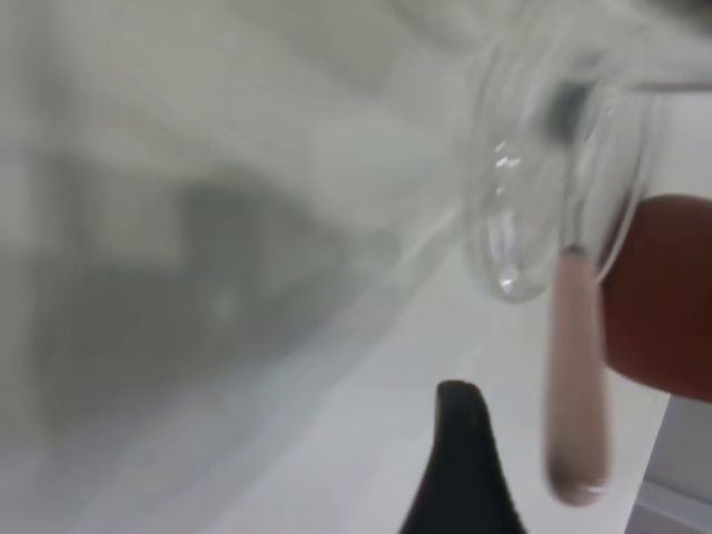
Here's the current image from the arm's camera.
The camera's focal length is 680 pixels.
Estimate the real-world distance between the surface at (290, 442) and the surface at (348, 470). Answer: Looks like 3.4 cm.
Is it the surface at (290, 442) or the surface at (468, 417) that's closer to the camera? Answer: The surface at (468, 417) is closer to the camera.
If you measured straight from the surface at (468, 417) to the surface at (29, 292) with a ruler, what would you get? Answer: Around 6.7 cm.
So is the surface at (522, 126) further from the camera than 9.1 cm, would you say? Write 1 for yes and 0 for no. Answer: 1
